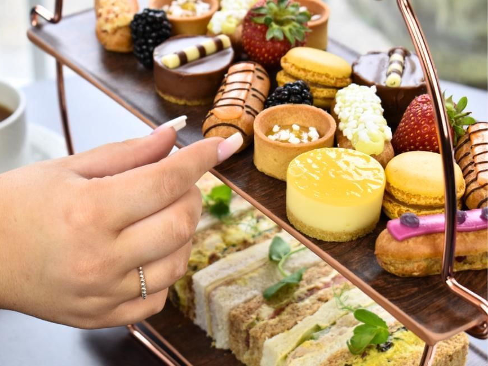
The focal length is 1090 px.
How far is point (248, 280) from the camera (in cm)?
63.4
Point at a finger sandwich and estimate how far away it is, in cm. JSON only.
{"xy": [239, 284], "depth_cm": 63.1}
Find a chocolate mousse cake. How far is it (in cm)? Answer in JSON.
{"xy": [390, 72], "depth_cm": 57.2}
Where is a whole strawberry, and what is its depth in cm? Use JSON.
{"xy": [425, 124], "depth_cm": 52.4}
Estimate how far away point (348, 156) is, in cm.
51.2
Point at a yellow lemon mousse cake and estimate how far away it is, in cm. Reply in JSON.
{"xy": [334, 193], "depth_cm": 49.3}
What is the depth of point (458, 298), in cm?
46.7
